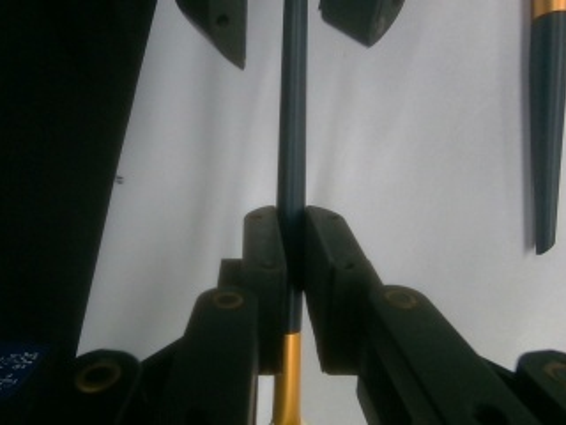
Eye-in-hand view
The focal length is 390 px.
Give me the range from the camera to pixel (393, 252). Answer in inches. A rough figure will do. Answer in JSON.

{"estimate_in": 7}

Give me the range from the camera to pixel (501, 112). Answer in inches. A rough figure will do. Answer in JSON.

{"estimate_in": 7}

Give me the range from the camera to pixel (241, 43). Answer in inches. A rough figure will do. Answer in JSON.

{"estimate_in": 3}

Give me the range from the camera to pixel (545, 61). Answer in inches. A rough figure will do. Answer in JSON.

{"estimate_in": 7}

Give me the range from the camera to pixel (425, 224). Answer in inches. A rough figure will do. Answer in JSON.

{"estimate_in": 7}

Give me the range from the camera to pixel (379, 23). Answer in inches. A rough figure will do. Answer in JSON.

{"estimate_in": 4}

